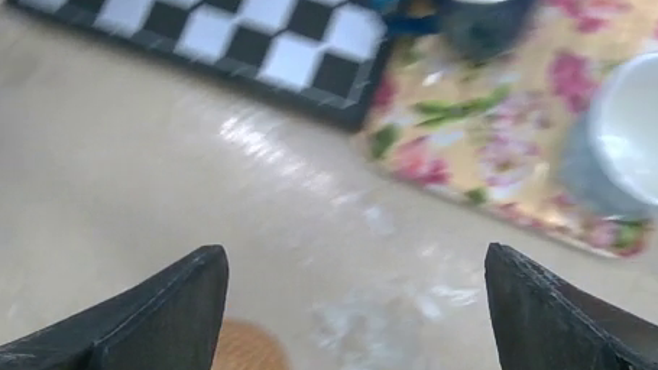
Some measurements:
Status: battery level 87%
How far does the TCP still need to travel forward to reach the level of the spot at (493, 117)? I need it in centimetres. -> 22.1 cm
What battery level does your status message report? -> 87%
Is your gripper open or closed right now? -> The gripper is open, with a wide gap between its two fingers.
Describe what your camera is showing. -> Two dark gripper fingers are over a pale, shiny surface with a black-and-white checkered board, a floral mat with cup-like objects on it, and a round brown object near the bottom edge.
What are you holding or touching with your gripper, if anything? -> Nothing that can be seen
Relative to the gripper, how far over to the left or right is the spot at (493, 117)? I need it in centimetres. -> 9.9 cm to the right
